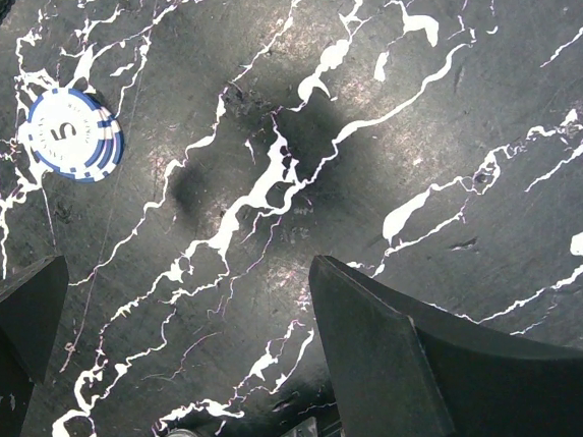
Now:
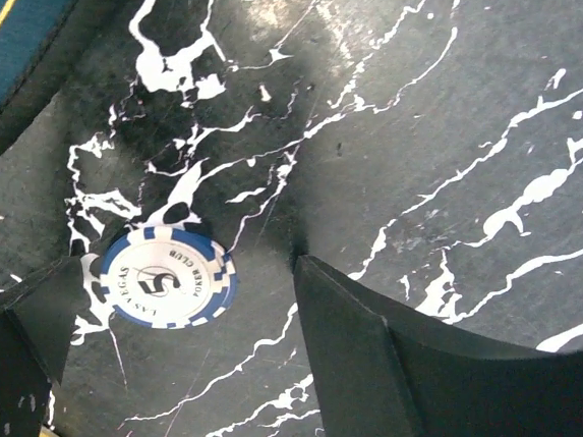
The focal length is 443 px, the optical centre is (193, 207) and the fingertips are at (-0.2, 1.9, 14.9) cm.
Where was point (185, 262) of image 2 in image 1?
[78, 113]
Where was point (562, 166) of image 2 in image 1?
[342, 37]
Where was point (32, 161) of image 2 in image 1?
out of view
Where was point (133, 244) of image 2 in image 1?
[45, 98]
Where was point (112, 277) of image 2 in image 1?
[34, 126]
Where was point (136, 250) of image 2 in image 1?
[47, 102]
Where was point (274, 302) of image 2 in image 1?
[152, 163]
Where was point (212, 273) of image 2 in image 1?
[95, 122]
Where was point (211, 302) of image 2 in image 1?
[97, 148]
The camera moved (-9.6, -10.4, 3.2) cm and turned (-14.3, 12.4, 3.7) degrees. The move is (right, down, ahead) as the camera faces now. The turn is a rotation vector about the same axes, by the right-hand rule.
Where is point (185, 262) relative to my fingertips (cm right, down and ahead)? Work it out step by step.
In image 1: (78, 113)
Lens distortion: small
Without the rotation = (78, 113) rotated by (14.3, -12.4, -3.7) degrees = (-61, -15)
Disparity in y = -15 - 262 = -277 px
Pixels from centre = -15 - 207 = -222 px
Depth = (focal length * move down - pixels from centre * move ahead) / disparity = (443 * (-10.4) - (-222) * 3.2) / (-277) = (-4607.2 - (-710.4)) / (-277) = -3896.8 / (-277) = 14.1 cm
Right of the camera = (x - centre x) * depth / focal length = (185 - 193) * 14.1 / 443 = -0.3 cm
Down from the camera = (y - centre y) * depth / focal length = (262 - 207) * 14.1 / 443 = 1.8 cm
From the fingertips = (right, down, depth) - fingertips = (-0.3, 1.8, 14.1) - (-0.2, 1.9, 14.9) = (-0.1, -0.1, -0.8) cm
Is that point where the fingertips would close? yes
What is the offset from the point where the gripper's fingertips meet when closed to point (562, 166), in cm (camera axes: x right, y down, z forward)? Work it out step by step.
In image 1: (342, 37)
Lens distortion: small
Without the rotation = (342, 37) rotated by (14.3, -12.4, -3.7) degrees = (238, -102)
Disparity in x = 238 - 562 = -324 px
Pixels from centre = 238 - 193 = 45 px
Depth = (focal length * move right - pixels from centre * move ahead) / disparity = (443 * (-9.6) - 45 * 3.2) / (-324) = (-4252.8 - 144) / (-324) = -4396.8 / (-324) = 13.6 cm
Right of the camera ≈ 11.5 cm
Down from the camera ≈ -1.3 cm
From the fingertips = (right, down, depth) - fingertips = (11.5, -1.3, 13.6) - (-0.2, 1.9, 14.9) = (11.7, -3.2, -1.3) cm
Is that point where the fingertips would close? no
